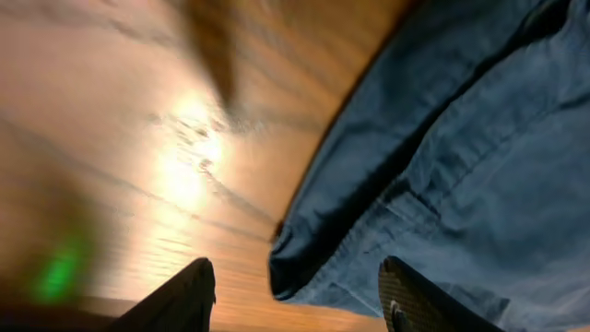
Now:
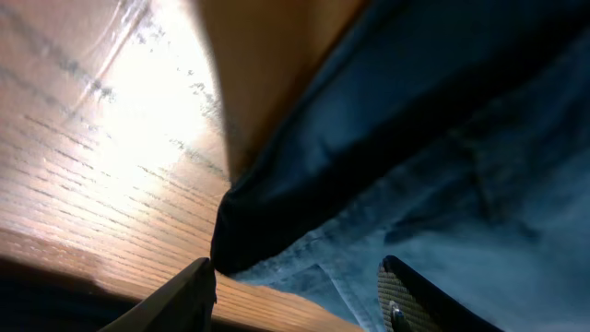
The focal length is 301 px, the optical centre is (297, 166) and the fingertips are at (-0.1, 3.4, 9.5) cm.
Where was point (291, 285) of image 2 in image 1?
[322, 300]
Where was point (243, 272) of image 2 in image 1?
[291, 298]
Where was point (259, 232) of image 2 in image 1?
[295, 270]
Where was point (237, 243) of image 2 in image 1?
[284, 280]
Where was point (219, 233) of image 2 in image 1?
[273, 278]
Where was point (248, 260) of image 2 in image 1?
[292, 291]
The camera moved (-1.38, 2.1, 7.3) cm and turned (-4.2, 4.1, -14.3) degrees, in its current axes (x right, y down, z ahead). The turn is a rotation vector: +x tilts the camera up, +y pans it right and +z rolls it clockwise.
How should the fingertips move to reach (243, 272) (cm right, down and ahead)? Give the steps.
In image 1: (291, 298)
Lens distortion: small
Without the rotation = (291, 298) rotated by (4.2, -4.1, 14.3) degrees = (241, 266)
Disparity in y = 266 - 272 = -6 px, too small to triangulate
Depth ≈ 10.8 cm
Right of the camera = (x - centre x) × depth / focal length = (243 - 297) × 10.8 / 301 = -1.9 cm
Down from the camera = (y - centre y) × depth / focal length = (272 - 166) × 10.8 / 301 = 3.8 cm
Offset = (right, down, depth) - fingertips = (-1.9, 3.8, 10.8) - (-0.1, 3.4, 9.5) = (-1.8, 0.4, 1.3) cm
Is that point where the fingertips would close? maybe
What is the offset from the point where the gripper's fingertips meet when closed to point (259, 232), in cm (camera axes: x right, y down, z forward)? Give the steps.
In image 1: (295, 270)
Lens distortion: small
Without the rotation = (295, 270) rotated by (4.2, -4.1, 14.3) degrees = (251, 240)
Disparity in x = 251 - 259 = -8 px, too small to triangulate
Depth ≈ 10.8 cm
Right of the camera = (x - centre x) × depth / focal length = (259 - 297) × 10.8 / 301 = -1.4 cm
Down from the camera = (y - centre y) × depth / focal length = (232 - 166) × 10.8 / 301 = 2.4 cm
Offset = (right, down, depth) - fingertips = (-1.4, 2.4, 10.8) - (-0.1, 3.4, 9.5) = (-1.3, -1.0, 1.3) cm
Is that point where the fingertips would close? no
